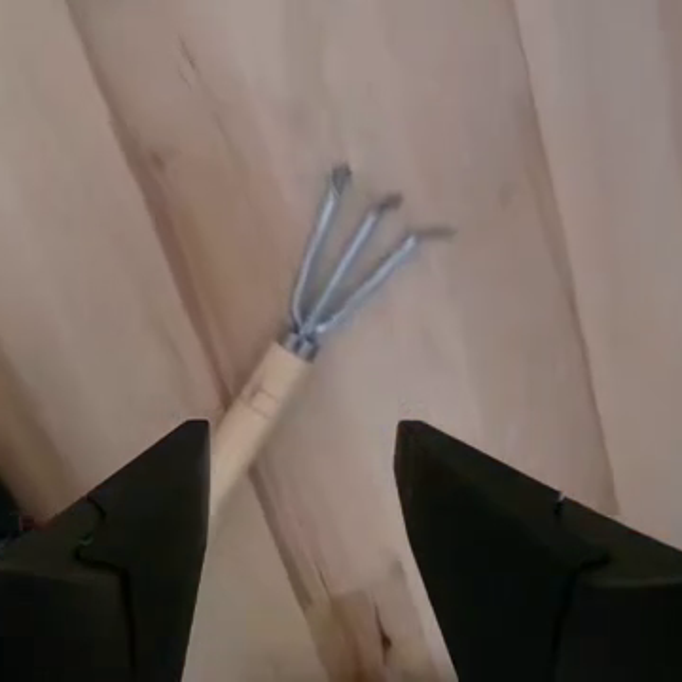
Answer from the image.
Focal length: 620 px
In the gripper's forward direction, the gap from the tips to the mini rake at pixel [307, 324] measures 4.5 in.
